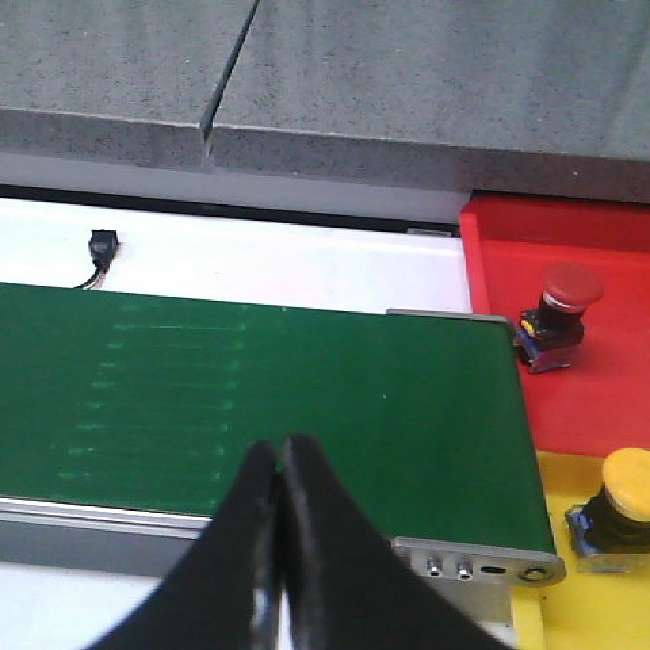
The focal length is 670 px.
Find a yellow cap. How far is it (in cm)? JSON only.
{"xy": [645, 486], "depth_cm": 33.1}
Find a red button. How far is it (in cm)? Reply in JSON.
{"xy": [572, 283], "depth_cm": 43.1}
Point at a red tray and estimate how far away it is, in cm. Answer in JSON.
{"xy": [635, 389], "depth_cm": 46.7}
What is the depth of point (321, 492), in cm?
9.3
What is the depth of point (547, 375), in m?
0.475
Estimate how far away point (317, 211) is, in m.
0.594
